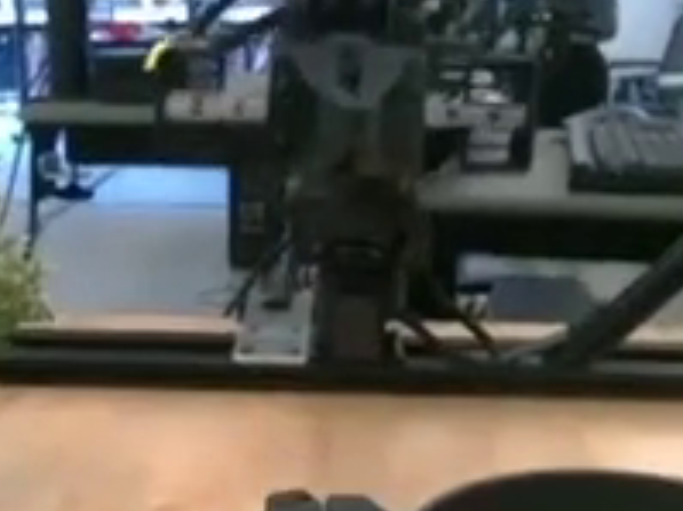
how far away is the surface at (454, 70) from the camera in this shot 55.8 cm.
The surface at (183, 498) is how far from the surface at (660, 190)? 69.8 cm.
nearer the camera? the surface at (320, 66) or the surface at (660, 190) The surface at (320, 66).
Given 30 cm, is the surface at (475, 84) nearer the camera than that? No.
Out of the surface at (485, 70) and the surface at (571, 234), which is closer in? The surface at (485, 70).
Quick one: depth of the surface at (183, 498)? 58.3 cm.
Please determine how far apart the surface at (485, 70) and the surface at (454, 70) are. 1.5 cm.
